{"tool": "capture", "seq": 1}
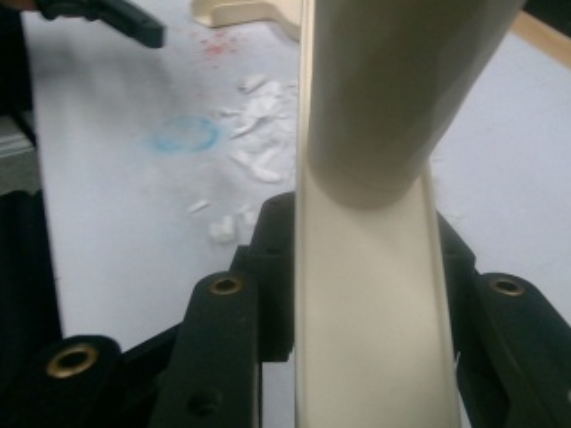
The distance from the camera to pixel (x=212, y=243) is two hundred fifty-one millimetres.
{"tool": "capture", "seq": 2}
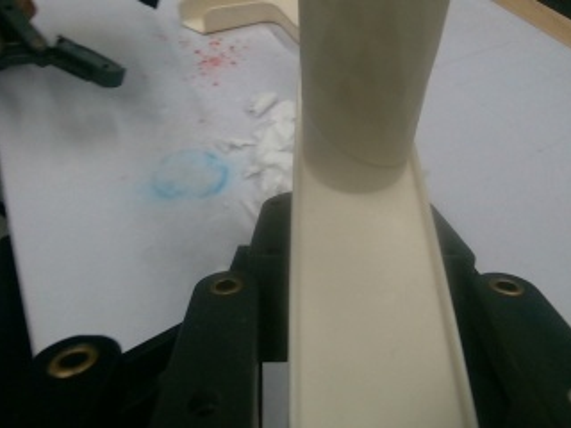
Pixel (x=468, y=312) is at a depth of seventy-one millimetres.
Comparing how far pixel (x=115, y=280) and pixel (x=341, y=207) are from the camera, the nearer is pixel (x=341, y=207).
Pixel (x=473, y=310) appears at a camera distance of sixty-nine millimetres.
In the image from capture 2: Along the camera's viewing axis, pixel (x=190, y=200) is two hundred forty-eight millimetres out.
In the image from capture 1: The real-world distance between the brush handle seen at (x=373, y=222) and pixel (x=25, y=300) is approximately two hundred eighty-five millimetres.
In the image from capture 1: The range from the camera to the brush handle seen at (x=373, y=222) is eighty-two millimetres.
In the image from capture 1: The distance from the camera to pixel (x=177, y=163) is two hundred ninety-seven millimetres.
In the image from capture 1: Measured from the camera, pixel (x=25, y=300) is two hundred eighty millimetres away.
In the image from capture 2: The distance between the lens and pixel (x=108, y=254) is two hundred twenty-five millimetres.
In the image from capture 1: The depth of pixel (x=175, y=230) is two hundred fifty-eight millimetres.
